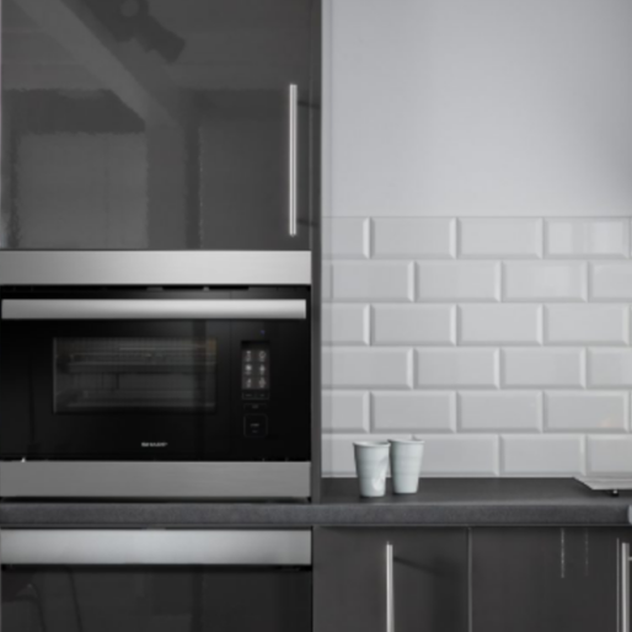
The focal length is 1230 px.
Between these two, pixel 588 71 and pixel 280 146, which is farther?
pixel 588 71

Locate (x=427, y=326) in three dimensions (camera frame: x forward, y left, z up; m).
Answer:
(3.16, -0.29, -0.03)

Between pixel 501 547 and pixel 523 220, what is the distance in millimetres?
966

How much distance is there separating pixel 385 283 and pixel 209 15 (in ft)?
2.73

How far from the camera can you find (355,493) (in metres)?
2.78

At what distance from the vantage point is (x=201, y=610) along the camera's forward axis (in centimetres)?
261

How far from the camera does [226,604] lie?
8.54 feet

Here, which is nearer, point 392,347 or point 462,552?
point 462,552

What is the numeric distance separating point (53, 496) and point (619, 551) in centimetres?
122

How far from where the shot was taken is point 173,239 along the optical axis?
8.86 ft

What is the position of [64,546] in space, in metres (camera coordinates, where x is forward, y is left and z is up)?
(2.65, 0.53, -0.49)

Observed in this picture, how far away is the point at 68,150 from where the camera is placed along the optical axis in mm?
2730

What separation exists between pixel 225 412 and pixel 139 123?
645mm

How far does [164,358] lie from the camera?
106 inches

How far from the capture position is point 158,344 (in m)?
2.70

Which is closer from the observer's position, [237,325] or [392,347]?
[237,325]

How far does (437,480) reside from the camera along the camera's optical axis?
10.1ft

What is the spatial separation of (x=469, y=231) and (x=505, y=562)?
3.16 feet

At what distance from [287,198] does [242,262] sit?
17 centimetres

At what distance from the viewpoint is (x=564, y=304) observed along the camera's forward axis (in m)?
3.14

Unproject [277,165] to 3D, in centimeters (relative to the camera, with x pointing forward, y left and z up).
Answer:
(269, 8, 32)
